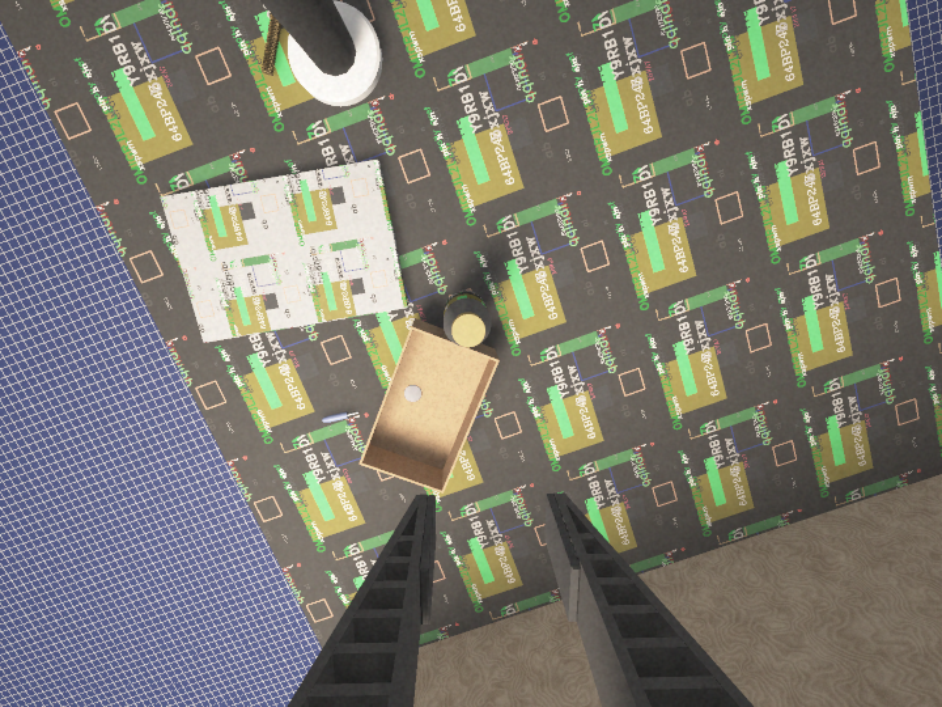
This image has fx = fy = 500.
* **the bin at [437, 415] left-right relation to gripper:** left
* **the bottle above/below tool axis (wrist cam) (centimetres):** up: 1.4
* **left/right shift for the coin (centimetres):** left: 6.3
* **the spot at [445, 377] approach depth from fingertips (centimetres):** 42.4
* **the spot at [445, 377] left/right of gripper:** left
